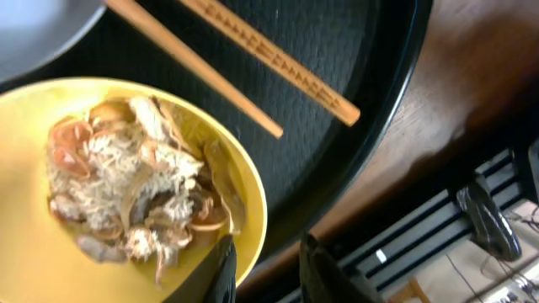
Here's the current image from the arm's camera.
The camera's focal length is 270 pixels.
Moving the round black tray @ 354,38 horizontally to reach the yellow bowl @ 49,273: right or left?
left
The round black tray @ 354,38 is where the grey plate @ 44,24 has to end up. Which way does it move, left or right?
right
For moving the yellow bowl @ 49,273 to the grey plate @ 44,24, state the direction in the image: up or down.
up
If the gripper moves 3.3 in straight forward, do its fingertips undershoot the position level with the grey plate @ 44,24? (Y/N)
N
